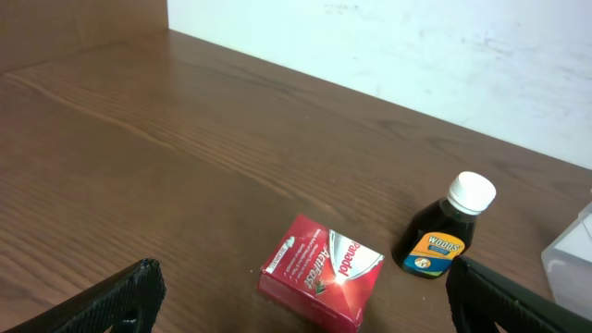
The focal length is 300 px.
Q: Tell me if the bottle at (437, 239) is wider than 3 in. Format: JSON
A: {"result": false}
